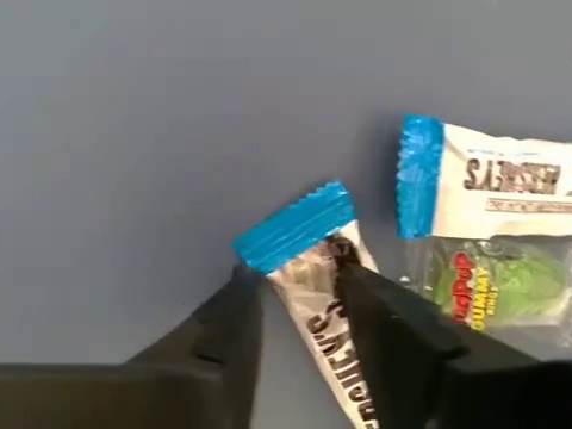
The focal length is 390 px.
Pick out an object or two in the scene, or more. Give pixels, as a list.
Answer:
- clear-greenish candy [499, 280]

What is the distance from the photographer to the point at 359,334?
0.091m

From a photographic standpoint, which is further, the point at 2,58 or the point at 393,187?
the point at 393,187

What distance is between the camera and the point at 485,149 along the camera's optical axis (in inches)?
4.23

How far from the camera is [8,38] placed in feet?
0.265

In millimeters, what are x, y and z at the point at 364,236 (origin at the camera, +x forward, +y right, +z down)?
(116, 23, 7)

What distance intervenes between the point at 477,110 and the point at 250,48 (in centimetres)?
6.9

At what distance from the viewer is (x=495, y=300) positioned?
12.1cm

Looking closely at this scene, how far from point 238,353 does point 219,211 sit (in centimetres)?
4.1

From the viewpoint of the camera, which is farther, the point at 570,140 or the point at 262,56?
the point at 570,140

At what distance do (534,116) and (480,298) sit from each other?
59 mm

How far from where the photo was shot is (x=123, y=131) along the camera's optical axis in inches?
3.60

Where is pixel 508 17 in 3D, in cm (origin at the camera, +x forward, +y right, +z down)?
(11.3, 6.3, -5.6)

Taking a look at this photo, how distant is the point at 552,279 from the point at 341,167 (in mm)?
82

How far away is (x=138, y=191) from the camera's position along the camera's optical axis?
0.313ft

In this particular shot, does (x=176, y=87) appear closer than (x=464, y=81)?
Yes

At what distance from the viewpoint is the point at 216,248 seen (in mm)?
104

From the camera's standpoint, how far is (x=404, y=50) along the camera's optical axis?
107 mm
